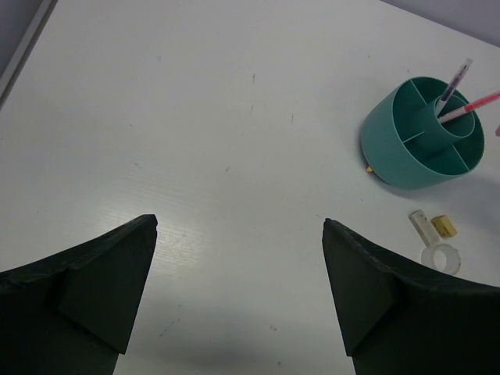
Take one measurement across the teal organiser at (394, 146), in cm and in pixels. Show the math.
Real size ≈ 14.4 cm
Edges: (382, 100), (458, 176)
Size in the image = √((458 - 382)² + (176 - 100)²) = 107 px
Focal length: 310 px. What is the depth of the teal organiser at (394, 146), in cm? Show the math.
Distance from the camera = focal length · real size / size in the image = 310 · 14.4 / 107 = 41.7 cm
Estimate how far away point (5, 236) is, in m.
0.337
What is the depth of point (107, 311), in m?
0.101
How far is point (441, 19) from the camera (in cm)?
61.4
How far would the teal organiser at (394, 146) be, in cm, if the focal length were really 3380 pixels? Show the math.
Distance from the camera = focal length · real size / size in the image = 3380 · 14.4 / 107 = 454.9 cm
